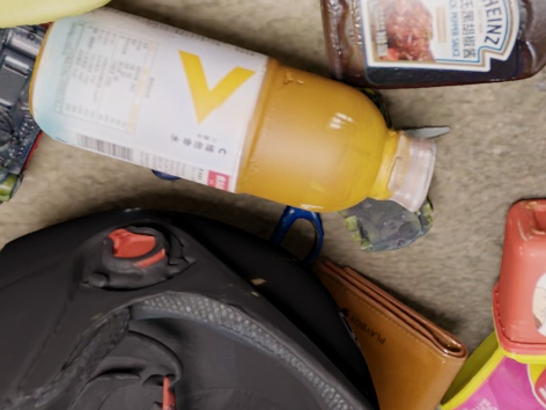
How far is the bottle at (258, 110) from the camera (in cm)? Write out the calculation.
Edge pixels: (37, 58), (434, 174)
Actual span ≈ 19.8 cm
Span in pixels = √((434 - 37)² + (174 - 58)²) = 414 px
Focal length ≈ 1060 px
Depth = focal length × actual span / span in pixels = 1060 × 19.8 / 414 = 50.7 cm
